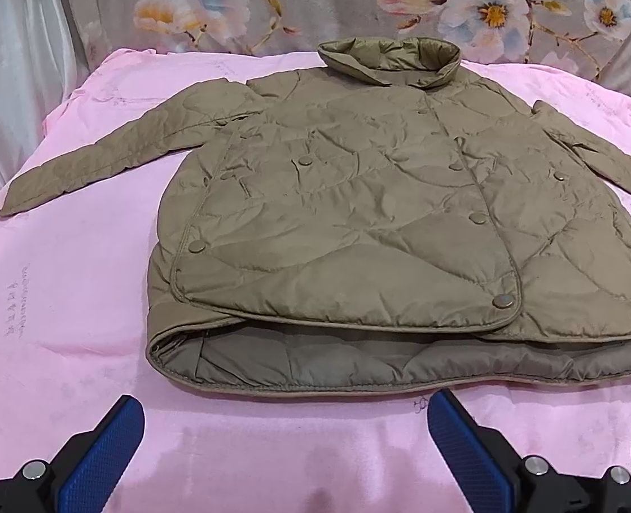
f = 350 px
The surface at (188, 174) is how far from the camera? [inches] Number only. 12.4
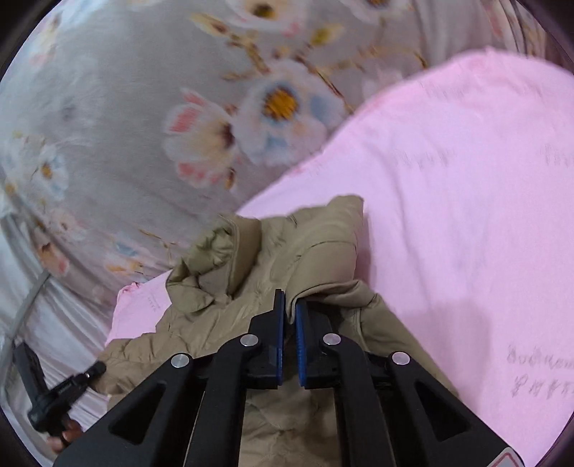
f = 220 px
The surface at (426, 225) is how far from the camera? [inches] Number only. 7.4
